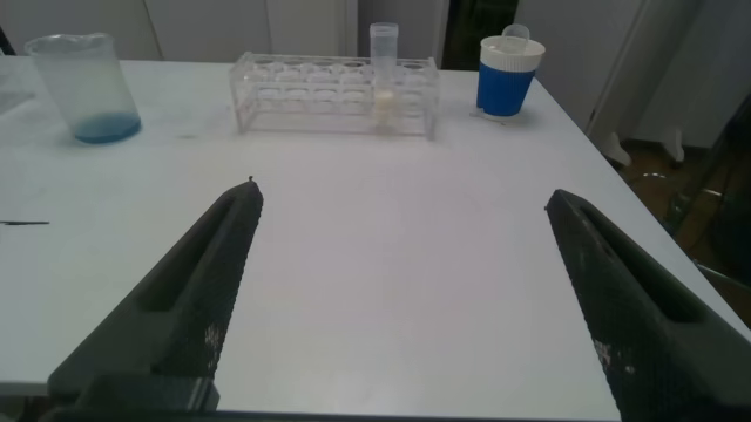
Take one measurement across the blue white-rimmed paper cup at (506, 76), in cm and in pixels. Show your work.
True size: about 6.2 cm
Edge pixels: (479, 74), (530, 79)
Apparent size = sqrt((530 - 479)^2 + (79 - 74)^2) = 51 px
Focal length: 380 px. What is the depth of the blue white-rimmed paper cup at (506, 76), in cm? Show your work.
Depth = focal length * true size / apparent size = 380 * 6.2 / 51 = 46.2 cm
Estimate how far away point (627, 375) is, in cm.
8.1
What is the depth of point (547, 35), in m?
1.40
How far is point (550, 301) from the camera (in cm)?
28.1
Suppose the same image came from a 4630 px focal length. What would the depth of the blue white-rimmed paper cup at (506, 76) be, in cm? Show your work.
Depth = focal length * true size / apparent size = 4630 * 6.2 / 51 = 562.9 cm
